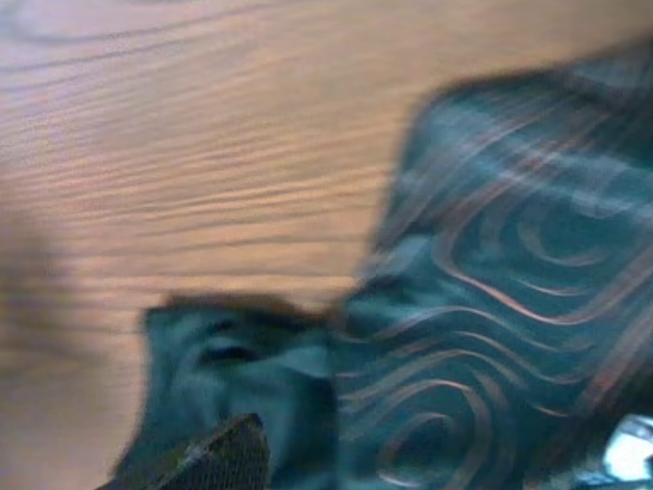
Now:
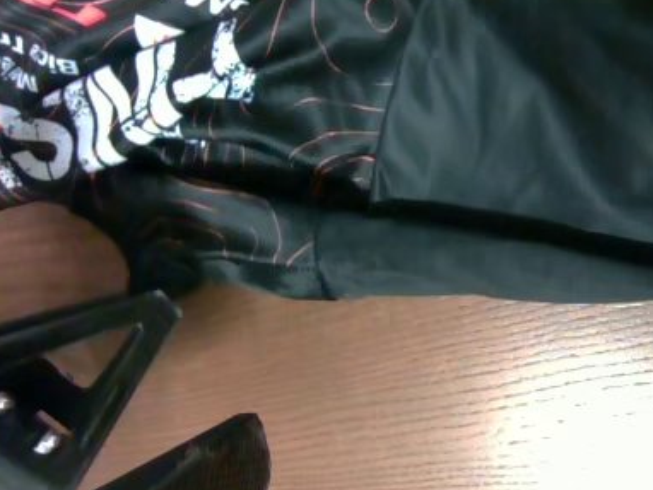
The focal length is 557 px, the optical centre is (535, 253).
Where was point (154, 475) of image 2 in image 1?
on the gripper
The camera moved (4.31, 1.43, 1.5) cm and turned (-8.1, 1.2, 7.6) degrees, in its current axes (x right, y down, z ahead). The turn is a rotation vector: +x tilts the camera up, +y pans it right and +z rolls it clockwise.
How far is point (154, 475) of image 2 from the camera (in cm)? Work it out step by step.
Match in image 1: it moves with the camera, so can't triangulate
Depth: about 7.0 cm
